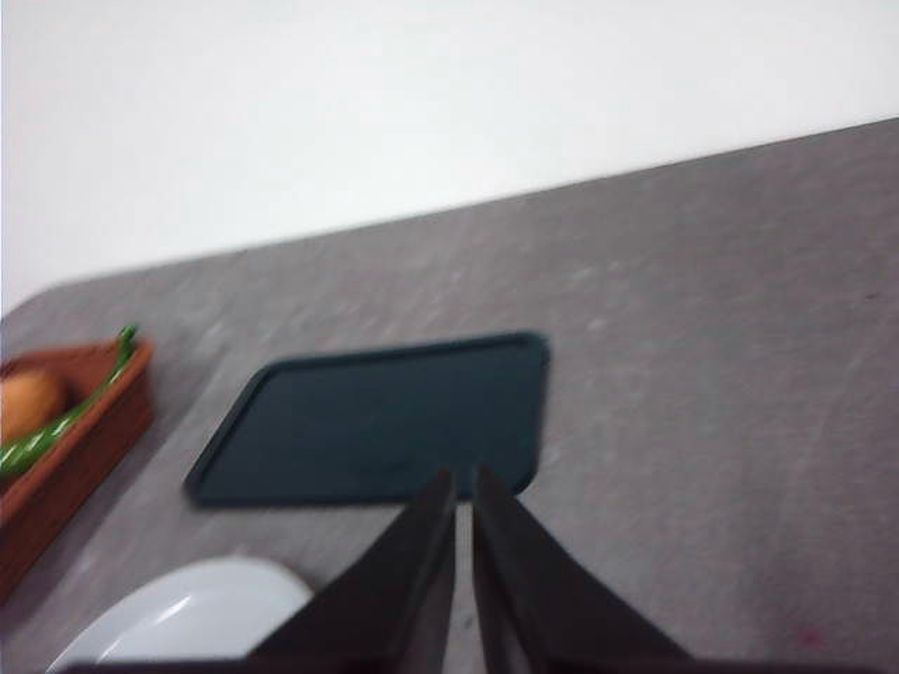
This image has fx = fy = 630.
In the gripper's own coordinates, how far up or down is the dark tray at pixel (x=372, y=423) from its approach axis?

Move the gripper 16.1 centimeters down.

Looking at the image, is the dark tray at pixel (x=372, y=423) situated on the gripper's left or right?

Left.

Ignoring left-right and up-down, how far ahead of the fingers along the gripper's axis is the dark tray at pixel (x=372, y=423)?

31.4 centimeters or so.

